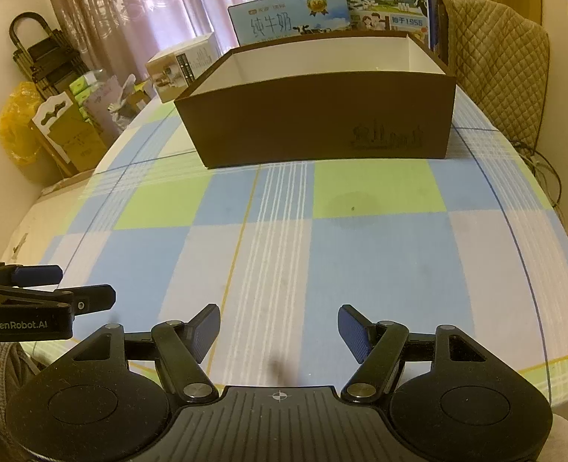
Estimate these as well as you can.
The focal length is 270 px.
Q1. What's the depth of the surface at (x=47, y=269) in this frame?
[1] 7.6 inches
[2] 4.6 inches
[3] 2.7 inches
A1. 1

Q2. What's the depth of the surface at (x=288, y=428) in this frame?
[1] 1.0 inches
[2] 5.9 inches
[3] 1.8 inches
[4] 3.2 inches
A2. 3

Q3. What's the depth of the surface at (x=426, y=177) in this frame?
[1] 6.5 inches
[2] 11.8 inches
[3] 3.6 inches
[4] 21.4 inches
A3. 2

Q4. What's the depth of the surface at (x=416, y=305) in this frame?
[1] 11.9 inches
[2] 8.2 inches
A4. 2

